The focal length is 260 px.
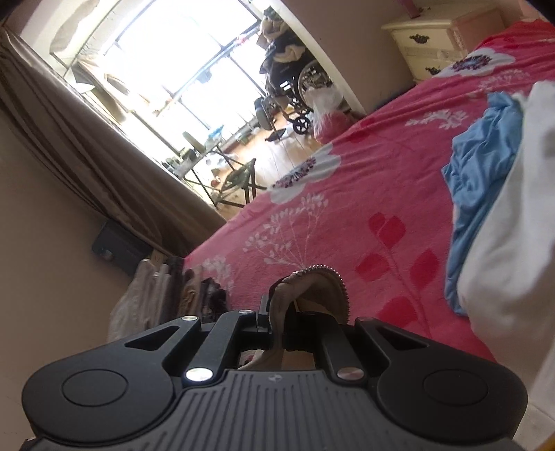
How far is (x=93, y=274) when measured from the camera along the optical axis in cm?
133.9

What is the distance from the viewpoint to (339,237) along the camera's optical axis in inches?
15.36

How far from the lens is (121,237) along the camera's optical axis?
4.656ft

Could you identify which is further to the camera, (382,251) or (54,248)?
(54,248)

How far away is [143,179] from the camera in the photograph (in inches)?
53.19

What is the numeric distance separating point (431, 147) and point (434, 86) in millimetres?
223

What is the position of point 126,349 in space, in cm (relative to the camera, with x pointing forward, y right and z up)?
(6.2, -4.4, -3.2)

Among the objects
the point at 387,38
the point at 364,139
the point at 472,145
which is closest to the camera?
the point at 472,145

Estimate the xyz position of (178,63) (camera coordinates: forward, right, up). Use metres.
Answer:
(2.165, -1.071, 1.910)

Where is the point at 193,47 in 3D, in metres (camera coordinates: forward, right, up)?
(2.067, -0.889, 2.047)

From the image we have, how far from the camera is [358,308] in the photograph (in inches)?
11.74

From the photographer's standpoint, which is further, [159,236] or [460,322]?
[159,236]

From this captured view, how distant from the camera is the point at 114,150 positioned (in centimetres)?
122.3

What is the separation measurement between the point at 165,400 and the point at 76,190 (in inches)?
70.18

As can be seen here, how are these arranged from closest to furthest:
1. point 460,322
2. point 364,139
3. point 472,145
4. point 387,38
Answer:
point 460,322 < point 472,145 < point 364,139 < point 387,38

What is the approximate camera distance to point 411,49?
794mm

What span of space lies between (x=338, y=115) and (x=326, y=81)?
0.255 meters

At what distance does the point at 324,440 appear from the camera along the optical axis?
38 mm

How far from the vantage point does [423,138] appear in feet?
1.235

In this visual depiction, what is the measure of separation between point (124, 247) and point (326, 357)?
1679 millimetres

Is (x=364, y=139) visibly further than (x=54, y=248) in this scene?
No

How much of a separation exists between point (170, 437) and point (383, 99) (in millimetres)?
1510

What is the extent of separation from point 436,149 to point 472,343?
0.304 metres
